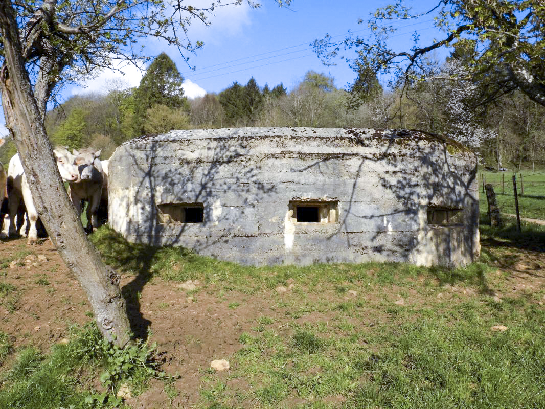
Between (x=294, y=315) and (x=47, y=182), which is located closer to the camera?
(x=47, y=182)

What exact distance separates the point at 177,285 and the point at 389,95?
2333 cm

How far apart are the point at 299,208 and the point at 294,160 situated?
227 cm

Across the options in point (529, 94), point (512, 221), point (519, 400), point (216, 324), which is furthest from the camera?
point (512, 221)

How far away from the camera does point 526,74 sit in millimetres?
7602

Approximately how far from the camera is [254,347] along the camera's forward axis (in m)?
4.30

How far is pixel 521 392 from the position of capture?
3.43 m

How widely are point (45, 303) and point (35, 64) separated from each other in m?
3.17

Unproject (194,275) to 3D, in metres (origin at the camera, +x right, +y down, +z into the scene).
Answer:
(-1.30, 1.18, 6.10)

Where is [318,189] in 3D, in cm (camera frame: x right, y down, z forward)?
(84, -27, 670)

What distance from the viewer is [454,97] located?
22.7m

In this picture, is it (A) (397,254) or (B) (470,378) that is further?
(A) (397,254)

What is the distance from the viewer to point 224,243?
669 cm

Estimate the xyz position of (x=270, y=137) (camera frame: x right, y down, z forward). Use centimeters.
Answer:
(-4, -123, 674)

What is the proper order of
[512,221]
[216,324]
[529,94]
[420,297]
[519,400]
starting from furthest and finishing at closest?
[512,221] > [529,94] > [420,297] > [216,324] > [519,400]

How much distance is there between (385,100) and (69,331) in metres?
22.9

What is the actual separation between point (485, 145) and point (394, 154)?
2898 centimetres

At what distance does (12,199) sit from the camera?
8.32 m

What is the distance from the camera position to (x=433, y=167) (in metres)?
7.00

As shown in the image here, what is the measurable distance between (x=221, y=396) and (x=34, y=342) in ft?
7.86

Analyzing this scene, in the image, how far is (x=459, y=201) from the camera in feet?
24.0

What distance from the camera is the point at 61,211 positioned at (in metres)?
3.62
